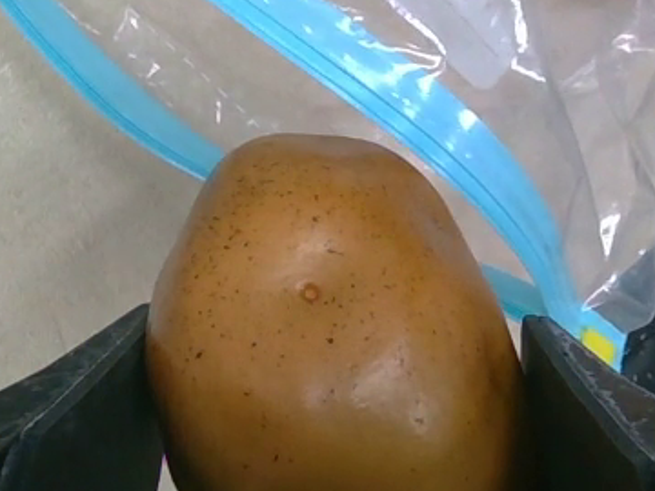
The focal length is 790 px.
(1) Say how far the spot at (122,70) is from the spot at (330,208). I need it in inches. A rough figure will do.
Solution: around 5 inches
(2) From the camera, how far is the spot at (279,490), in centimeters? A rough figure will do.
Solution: around 11 centimeters
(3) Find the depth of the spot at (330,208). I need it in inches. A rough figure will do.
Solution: around 5 inches
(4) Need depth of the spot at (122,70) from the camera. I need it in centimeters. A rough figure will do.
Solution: around 22 centimeters
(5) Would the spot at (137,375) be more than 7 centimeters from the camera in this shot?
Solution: yes
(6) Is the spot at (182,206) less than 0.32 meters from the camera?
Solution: yes
